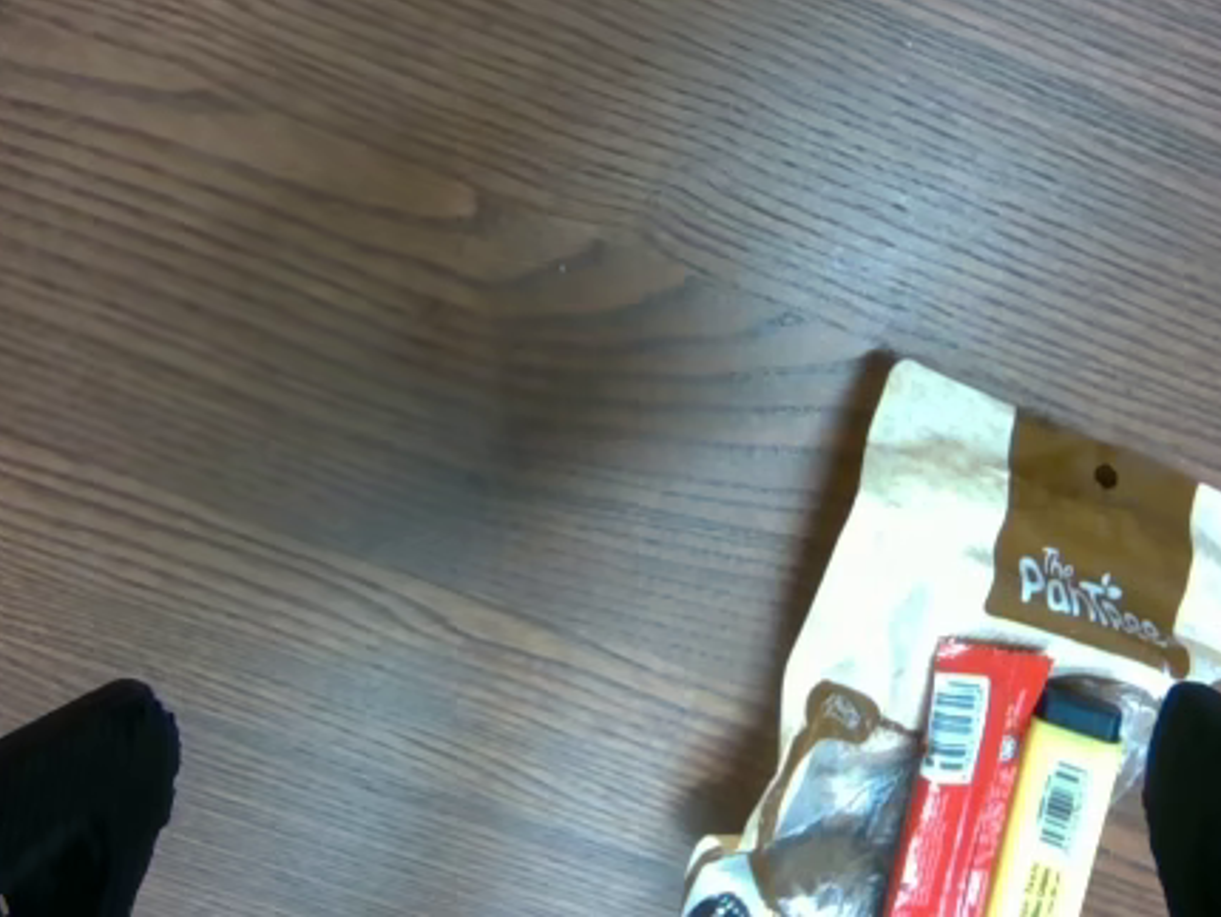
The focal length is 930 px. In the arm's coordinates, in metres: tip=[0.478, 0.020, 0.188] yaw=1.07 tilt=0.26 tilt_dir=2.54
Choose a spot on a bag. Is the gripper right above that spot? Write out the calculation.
Bag: at (1012, 637)
Where the gripper would land: (621, 397)
Offset right in the picture ≈ 0.110 m
Offset up in the picture ≈ -0.059 m
Picture right, in the arm's axes = (cos(yaw), sin(yaw)) = (cos(1.07), sin(1.07)) = (0.480, 0.877)
Picture up, in the arm's axes = (-sin(yaw), cos(yaw)) = (-0.877, 0.480)
Move = offset right · picture right + offset up · picture up = 0.110 · (0.480, 0.877) + (-0.059) · (-0.877, 0.480) = (0.105, 0.068) m
New position = tip + move = (0.478, 0.020) + (0.105, 0.068) = (0.583, 0.088) m
Length of the move = √(0.105² + 0.068²) = 0.125 m
Lined up (within 0.02 m)? 0.125 ≥ 0.02, so no
